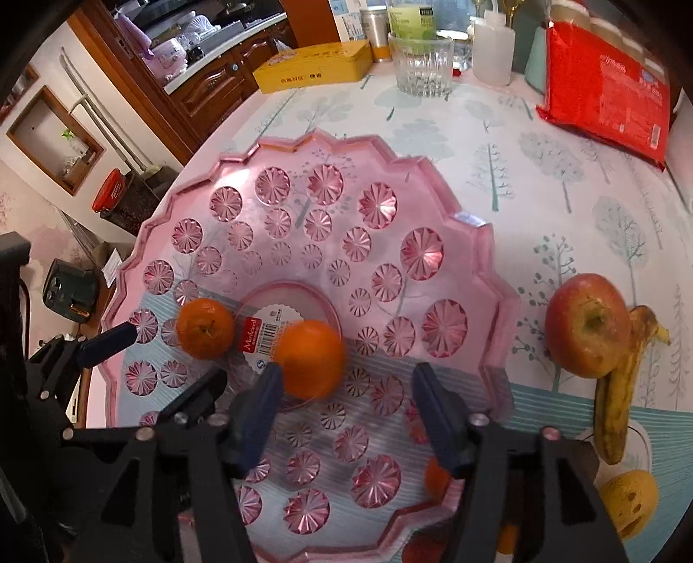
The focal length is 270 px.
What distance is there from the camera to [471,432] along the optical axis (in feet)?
0.231

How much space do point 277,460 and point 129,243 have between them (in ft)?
4.693

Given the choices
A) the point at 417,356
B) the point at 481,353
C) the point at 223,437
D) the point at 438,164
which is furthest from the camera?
the point at 438,164

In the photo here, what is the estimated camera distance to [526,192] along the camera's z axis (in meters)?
0.187

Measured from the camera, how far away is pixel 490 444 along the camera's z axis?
62 millimetres

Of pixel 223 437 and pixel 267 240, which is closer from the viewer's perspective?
pixel 223 437

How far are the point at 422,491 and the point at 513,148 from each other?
1.000 ft

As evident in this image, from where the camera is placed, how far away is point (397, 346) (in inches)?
5.80

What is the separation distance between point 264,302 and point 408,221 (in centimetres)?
12.1

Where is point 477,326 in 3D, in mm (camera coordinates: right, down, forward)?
(57, 13, 107)

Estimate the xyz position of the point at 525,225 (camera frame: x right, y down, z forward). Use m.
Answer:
(0.147, -0.060, 0.178)

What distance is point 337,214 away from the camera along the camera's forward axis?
0.576ft

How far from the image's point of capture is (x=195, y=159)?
309mm

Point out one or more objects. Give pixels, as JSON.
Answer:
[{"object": "apple", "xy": [587, 325]}]

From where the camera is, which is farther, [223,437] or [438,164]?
[438,164]

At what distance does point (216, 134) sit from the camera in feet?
1.064

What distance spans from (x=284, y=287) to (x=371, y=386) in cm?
9.9

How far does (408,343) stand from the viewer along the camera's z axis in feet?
0.465
